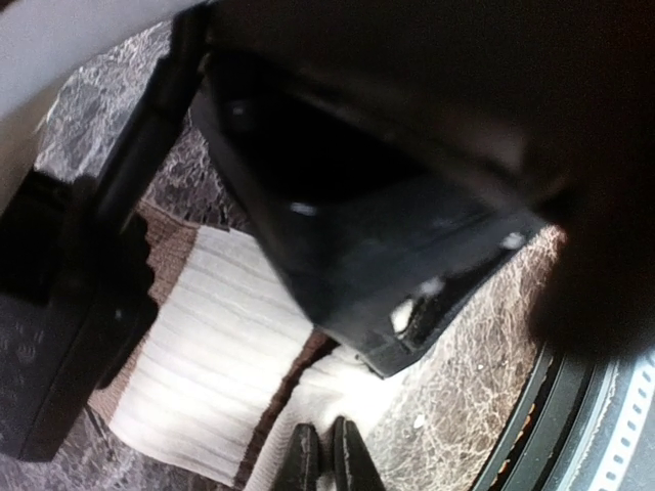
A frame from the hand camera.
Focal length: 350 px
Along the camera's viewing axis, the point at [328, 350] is 11 centimeters out.
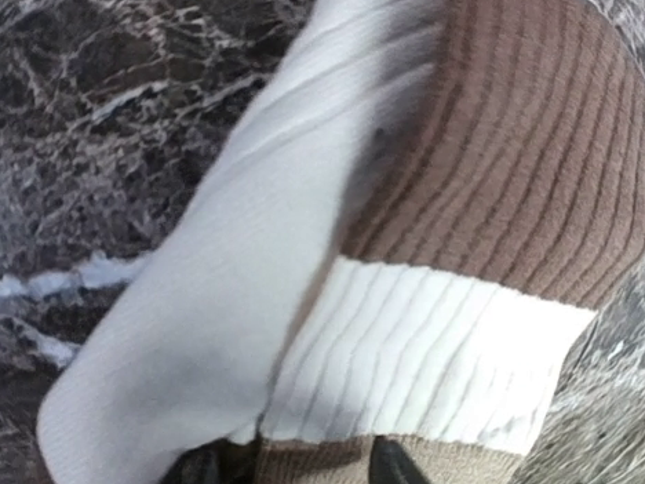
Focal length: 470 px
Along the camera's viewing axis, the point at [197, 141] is 8 centimeters out.
